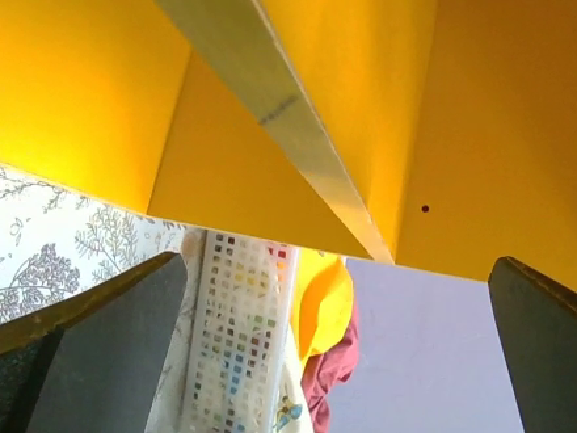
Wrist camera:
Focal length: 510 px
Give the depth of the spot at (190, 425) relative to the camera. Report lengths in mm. Around 516 mm.
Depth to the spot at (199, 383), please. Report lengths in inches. Around 20.0 in.
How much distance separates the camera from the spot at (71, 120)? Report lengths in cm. Around 29.1 cm.
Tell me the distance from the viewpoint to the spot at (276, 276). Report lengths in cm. Around 45.8 cm.
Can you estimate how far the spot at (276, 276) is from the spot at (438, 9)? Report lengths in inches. Around 10.1 in.
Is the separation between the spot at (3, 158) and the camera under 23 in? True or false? True.
